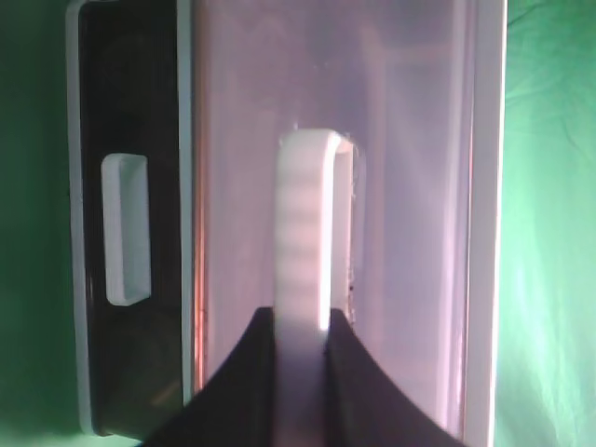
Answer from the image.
Would you say point column 20, row 413 sits under 20 cm away from the camera? Write 1 for yes and 0 for no.
0
From the camera's point of view, is point column 494, row 31 more than 10 cm away? Write 1 for yes and 0 for no.
1
Which lies at a shorter distance from the camera: point column 130, row 265 or point column 583, row 135?
Point column 130, row 265 is closer to the camera.
Could you tell me how far apart point column 494, row 31 and point column 237, row 310 really are, in cm?
Roughly 22.3 cm.
